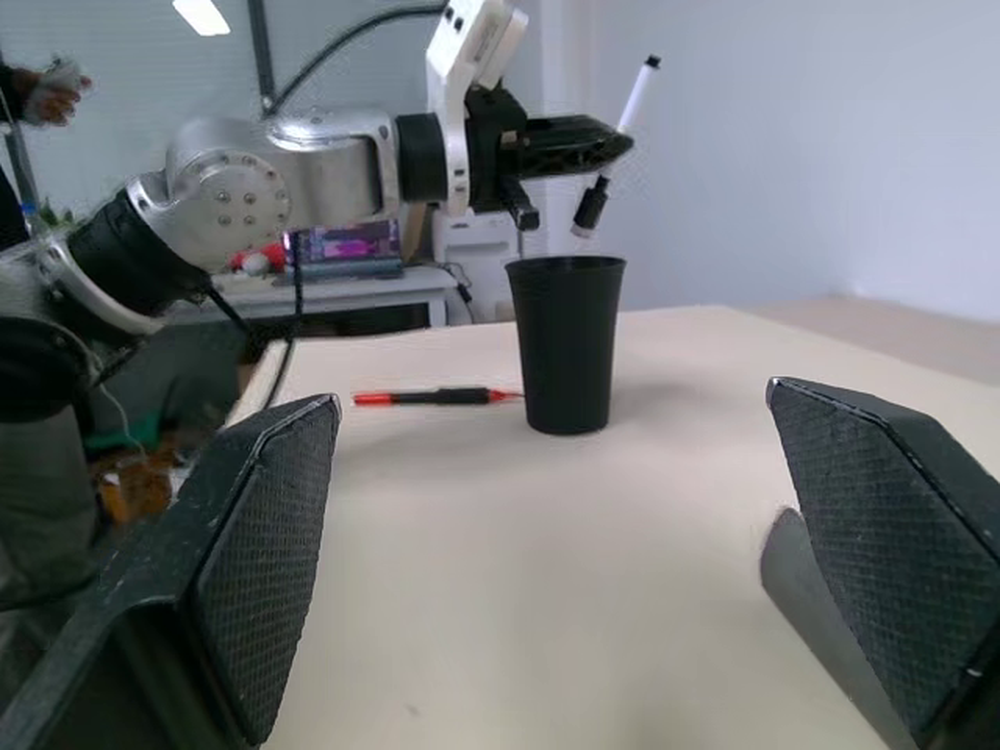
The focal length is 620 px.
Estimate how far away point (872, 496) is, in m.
0.075
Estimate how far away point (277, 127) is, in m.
0.303
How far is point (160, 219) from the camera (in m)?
0.293
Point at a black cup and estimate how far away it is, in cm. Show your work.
Location: (566, 342)
Edge pixels: (520, 347), (615, 344)
Size in the image = √((615 − 520)² + (347 − 344)²) = 95 px
True size ≈ 6.4 cm
Depth = focal length × true size ÷ size in the image = 620 × 6.4 ÷ 95 = 41.8 cm
